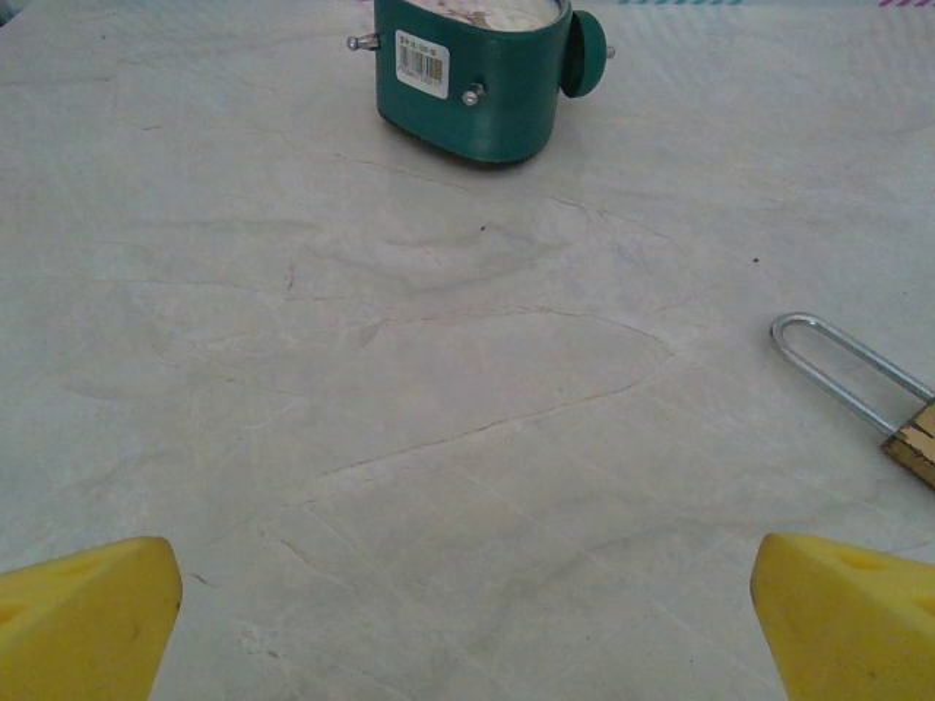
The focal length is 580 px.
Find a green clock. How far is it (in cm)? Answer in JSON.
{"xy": [475, 73], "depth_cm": 22.1}
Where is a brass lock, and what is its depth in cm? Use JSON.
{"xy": [916, 441], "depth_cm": 15.8}
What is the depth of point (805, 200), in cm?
24.3
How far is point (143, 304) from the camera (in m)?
0.205
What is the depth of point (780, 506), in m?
0.157
